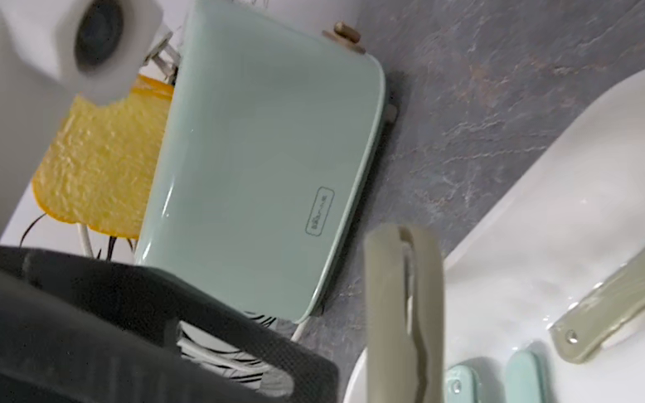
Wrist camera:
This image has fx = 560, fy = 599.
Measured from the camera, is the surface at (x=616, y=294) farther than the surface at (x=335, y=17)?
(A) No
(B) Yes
(A)
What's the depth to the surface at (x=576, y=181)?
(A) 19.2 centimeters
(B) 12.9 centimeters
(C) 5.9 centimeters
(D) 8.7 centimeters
(A)
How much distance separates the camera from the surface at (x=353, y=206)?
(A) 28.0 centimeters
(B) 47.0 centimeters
(B)
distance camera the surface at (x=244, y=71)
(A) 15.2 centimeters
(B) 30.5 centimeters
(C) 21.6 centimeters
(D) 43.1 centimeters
(D)
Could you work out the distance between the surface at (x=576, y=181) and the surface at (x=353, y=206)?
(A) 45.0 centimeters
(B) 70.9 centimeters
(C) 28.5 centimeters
(C)
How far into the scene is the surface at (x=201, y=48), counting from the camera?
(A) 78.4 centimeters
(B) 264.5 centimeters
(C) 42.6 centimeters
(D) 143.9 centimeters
(C)
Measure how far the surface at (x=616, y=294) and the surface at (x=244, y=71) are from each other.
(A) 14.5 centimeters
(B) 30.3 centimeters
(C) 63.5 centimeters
(B)
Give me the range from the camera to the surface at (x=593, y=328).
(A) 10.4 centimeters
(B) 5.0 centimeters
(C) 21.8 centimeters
(C)
